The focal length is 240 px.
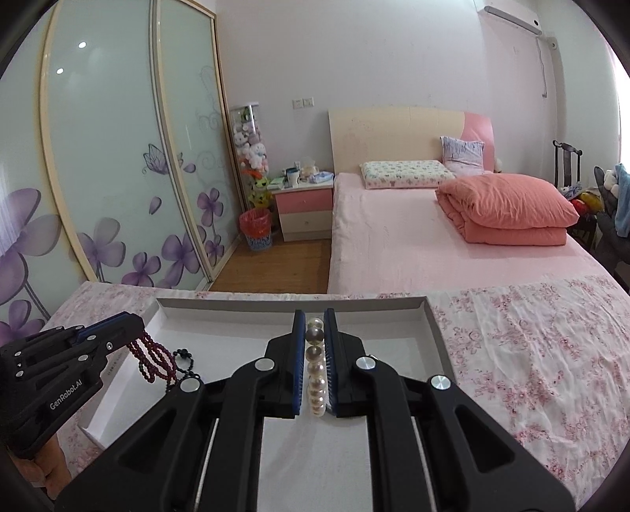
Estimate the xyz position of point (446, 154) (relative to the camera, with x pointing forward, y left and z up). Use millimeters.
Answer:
(1607, -1050, 808)

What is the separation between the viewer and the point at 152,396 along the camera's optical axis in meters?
0.175

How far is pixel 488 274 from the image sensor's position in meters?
0.705

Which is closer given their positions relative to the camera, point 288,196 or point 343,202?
point 343,202

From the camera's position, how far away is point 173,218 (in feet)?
4.141

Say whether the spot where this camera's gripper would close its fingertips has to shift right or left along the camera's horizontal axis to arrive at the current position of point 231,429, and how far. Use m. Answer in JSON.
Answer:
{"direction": "left", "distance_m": 0.022}

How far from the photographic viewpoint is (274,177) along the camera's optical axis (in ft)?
6.679

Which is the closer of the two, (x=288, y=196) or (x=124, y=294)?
(x=124, y=294)

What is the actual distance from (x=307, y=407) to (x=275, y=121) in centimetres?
207.7

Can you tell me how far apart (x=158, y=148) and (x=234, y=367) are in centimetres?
138.0

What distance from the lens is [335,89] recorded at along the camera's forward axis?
63.81 inches

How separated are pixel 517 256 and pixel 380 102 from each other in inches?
60.99

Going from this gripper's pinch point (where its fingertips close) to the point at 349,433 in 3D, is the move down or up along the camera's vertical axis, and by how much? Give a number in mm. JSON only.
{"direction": "down", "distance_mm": 97}

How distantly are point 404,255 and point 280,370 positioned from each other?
87.2 centimetres

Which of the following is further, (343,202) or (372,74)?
(372,74)

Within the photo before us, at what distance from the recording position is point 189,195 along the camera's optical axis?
4.527 ft

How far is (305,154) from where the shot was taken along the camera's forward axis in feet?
6.316

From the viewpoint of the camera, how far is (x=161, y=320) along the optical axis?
0.263m

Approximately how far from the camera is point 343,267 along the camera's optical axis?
0.861 m

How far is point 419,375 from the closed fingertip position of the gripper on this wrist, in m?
0.122

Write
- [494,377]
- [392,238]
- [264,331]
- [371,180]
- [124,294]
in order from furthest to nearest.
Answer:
1. [371,180]
2. [392,238]
3. [124,294]
4. [264,331]
5. [494,377]

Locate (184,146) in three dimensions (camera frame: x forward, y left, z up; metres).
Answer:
(1.288, 0.834, 0.703)

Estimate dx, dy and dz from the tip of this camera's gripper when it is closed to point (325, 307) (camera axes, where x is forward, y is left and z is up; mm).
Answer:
(110, -9, -15)

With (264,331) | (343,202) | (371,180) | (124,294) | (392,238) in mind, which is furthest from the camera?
(371,180)

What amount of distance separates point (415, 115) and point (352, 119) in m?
0.519

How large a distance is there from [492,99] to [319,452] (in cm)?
256.3

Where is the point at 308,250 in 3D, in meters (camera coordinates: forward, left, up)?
(1.830, 0.043, 0.041)
